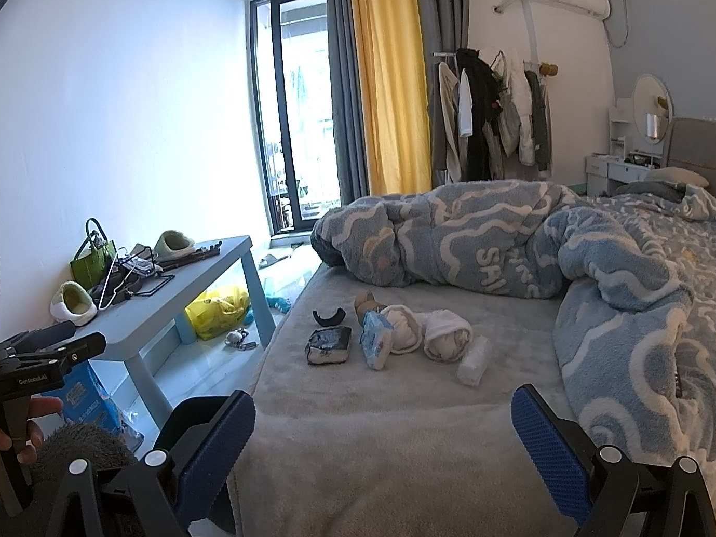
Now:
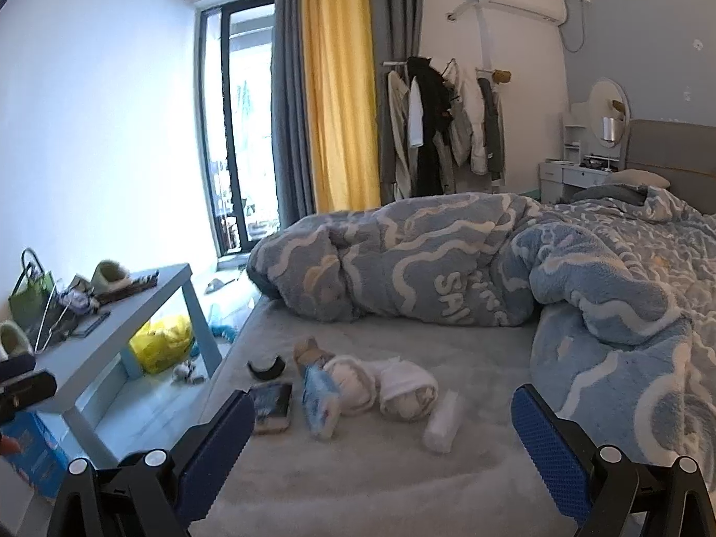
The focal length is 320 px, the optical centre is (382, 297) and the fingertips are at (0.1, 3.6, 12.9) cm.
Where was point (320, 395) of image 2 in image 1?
[377, 331]
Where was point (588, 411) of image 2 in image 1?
[594, 358]
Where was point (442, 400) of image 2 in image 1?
[475, 342]
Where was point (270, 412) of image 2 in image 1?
[333, 345]
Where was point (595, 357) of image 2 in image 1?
[605, 317]
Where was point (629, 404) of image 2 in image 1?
[625, 352]
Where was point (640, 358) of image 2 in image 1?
[641, 318]
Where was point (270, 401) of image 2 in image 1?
[333, 339]
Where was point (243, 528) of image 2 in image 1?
[302, 435]
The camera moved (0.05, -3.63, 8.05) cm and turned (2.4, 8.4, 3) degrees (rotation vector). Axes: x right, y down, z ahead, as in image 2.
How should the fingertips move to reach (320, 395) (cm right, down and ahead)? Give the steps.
In image 1: (377, 331)
Lens distortion: too large to triangulate
Depth ≈ 29.0 cm
Right of the camera ≈ -5.9 cm
Down from the camera ≈ 9.3 cm
Offset = (right, down, depth) − fingertips = (-5.9, 9.3, 29.0) − (0.1, 3.6, 12.9) = (-6.0, 5.7, 16.1) cm
Is that point where the fingertips would close? no
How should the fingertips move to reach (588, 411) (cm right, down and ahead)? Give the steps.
In image 1: (594, 358)
Lens distortion: too large to triangulate
Depth ≈ 23.6 cm
Right of the camera ≈ 19.0 cm
Down from the camera ≈ 10.5 cm
Offset = (right, down, depth) − fingertips = (19.0, 10.5, 23.6) − (0.1, 3.6, 12.9) = (18.9, 6.9, 10.7) cm
Is that point where the fingertips would close? no
